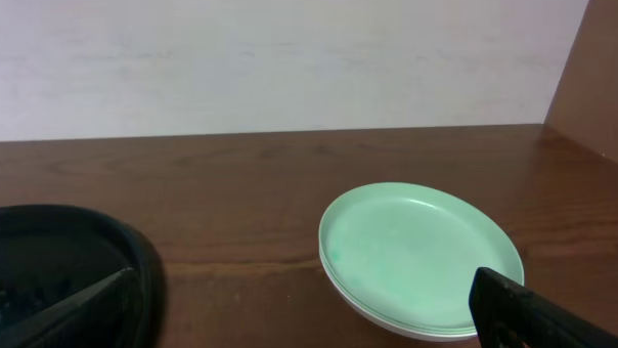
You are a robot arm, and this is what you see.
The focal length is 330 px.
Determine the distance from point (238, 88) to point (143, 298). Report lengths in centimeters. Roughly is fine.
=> 38 cm
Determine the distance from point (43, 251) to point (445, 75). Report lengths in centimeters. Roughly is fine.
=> 64 cm
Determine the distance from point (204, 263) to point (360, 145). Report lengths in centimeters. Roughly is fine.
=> 34 cm
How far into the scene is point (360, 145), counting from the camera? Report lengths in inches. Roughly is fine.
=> 23 in
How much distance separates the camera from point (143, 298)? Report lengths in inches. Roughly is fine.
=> 11 in
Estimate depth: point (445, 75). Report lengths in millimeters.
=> 601 mm
